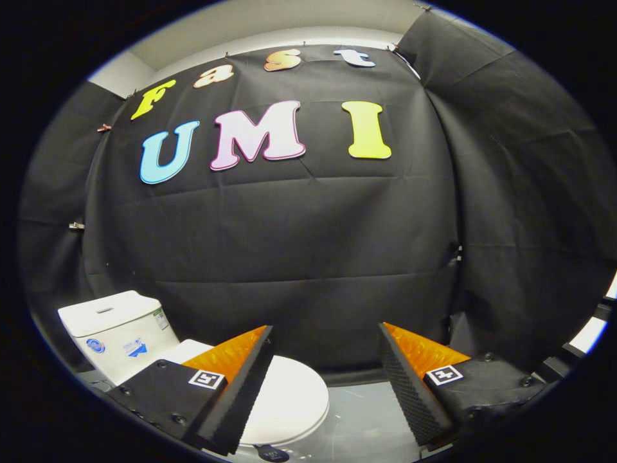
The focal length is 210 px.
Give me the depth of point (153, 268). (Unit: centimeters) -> The depth of point (153, 268) is 68.8 centimeters.
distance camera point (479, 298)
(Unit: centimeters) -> Point (479, 298) lies at roughly 53.0 centimeters from the camera.
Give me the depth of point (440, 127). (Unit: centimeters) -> Relative to the camera, point (440, 127) sits at a depth of 66.6 centimeters.
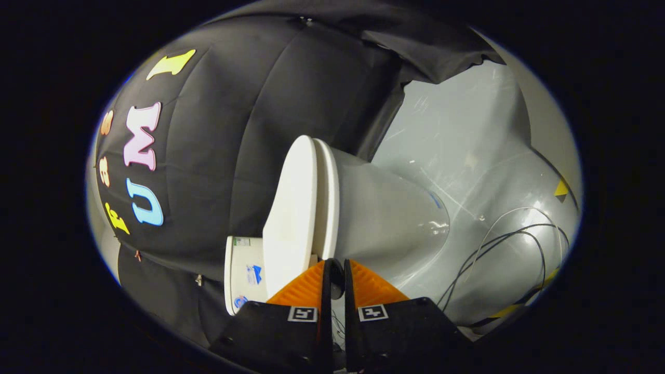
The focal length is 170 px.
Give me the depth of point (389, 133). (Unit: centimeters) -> The depth of point (389, 133) is 71.1 centimeters.
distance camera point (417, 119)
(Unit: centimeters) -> Point (417, 119) lies at roughly 58.7 centimeters from the camera.
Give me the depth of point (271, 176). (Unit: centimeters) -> Relative to the camera, point (271, 176) sits at a depth of 69.7 centimeters.
